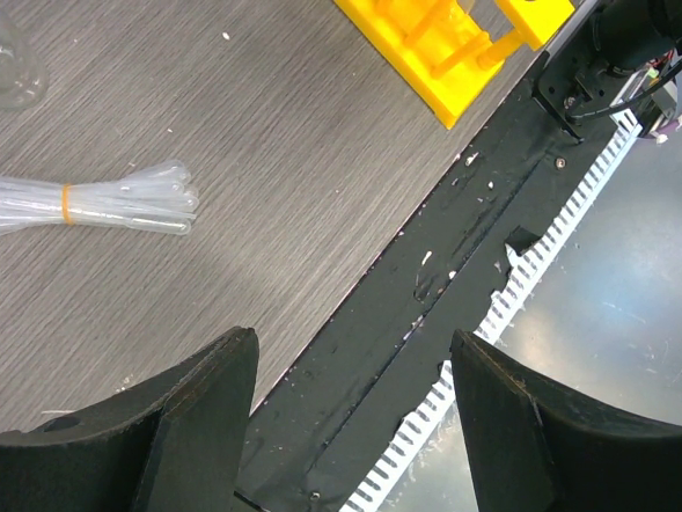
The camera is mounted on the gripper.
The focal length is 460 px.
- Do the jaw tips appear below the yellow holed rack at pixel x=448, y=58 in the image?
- Yes.
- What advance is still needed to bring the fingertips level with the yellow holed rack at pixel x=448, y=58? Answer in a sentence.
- In the gripper's forward direction, the gap from the tips to the yellow holed rack measures 11 inches.
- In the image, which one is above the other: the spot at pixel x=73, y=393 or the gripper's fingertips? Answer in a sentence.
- In the image, the gripper's fingertips are above the spot at pixel x=73, y=393.
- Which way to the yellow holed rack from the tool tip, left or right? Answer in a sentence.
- The side of the gripper that the yellow holed rack is on is the right.
